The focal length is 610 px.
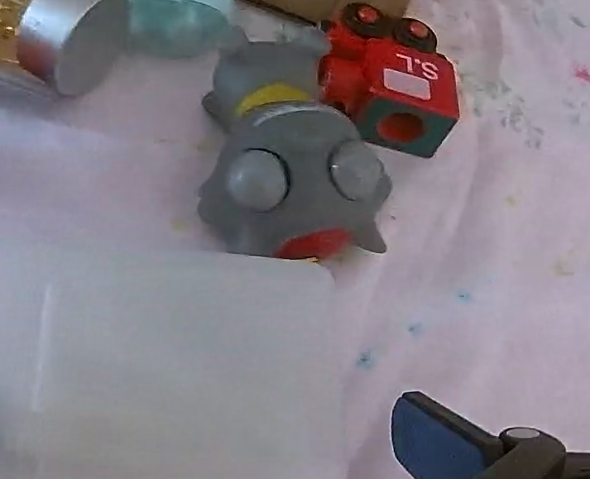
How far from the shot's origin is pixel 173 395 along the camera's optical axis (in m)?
0.104

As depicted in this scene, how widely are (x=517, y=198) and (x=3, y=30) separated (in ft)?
0.651

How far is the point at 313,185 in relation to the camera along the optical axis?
17.0 centimetres

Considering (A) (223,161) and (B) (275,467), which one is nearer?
(B) (275,467)

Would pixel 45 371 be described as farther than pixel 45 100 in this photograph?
No

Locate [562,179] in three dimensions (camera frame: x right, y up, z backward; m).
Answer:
(0.117, 0.026, -0.250)

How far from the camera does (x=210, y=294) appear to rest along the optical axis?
114 millimetres

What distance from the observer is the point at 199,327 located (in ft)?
0.362

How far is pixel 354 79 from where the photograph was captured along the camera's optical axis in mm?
214

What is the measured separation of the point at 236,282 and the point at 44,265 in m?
0.037

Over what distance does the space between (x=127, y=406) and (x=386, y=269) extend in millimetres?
117

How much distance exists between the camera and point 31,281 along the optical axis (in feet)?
0.351

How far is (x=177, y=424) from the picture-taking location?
10.2cm

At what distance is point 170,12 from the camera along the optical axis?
0.212m

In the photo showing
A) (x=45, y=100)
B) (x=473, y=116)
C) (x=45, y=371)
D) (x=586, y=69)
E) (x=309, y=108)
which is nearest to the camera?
(x=45, y=371)

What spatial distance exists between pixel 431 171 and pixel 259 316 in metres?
0.135

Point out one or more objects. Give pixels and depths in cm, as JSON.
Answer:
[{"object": "frosted plastic box", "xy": [154, 386], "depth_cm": 10.3}]

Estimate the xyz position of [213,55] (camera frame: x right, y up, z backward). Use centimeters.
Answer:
(-3.0, 7.2, -23.1)
